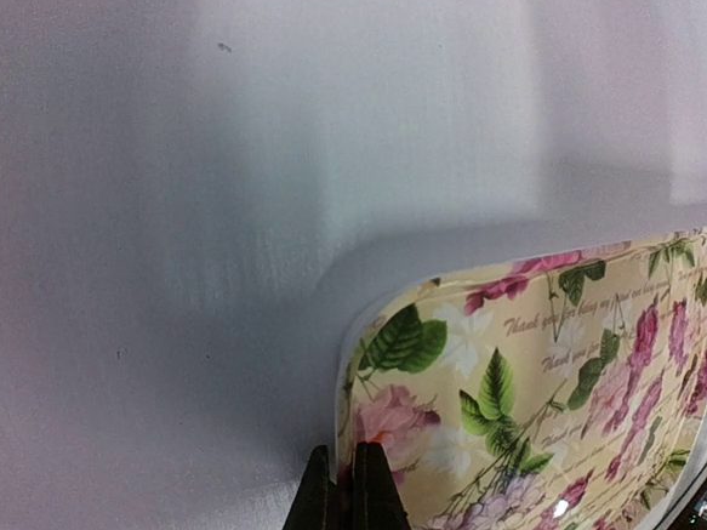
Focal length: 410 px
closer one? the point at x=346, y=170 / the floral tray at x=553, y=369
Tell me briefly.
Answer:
Pretty sure it's the point at x=346, y=170.
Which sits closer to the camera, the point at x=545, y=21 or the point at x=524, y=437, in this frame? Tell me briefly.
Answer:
Going with the point at x=545, y=21.
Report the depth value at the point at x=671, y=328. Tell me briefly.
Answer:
Somewhere near 6.6 in.
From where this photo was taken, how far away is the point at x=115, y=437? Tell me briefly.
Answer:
It's 2.9 in away.
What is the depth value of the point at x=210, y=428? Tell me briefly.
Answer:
Maybe 3.3 in.
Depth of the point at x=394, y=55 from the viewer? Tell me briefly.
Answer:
Approximately 3.4 in.
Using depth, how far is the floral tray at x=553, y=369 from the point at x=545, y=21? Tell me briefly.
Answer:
4.4 in
